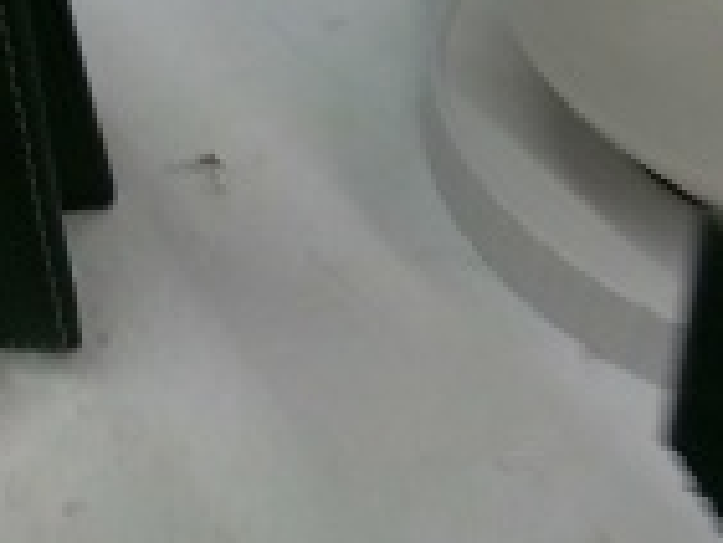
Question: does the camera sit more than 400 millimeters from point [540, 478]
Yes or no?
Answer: No

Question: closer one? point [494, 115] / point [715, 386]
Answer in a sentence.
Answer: Point [715, 386] is nearer the lens.

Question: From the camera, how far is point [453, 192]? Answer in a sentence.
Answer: The camera is 222 millimeters from point [453, 192].

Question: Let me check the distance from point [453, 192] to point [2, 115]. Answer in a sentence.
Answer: I'd say 93 millimeters.

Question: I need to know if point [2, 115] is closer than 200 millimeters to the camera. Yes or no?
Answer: Yes

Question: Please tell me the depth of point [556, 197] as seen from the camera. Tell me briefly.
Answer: Looks like 209 millimeters.

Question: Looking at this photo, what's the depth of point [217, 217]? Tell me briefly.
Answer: Roughly 222 millimeters from the viewpoint.

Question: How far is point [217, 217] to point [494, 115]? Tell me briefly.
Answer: 58 millimeters or so.

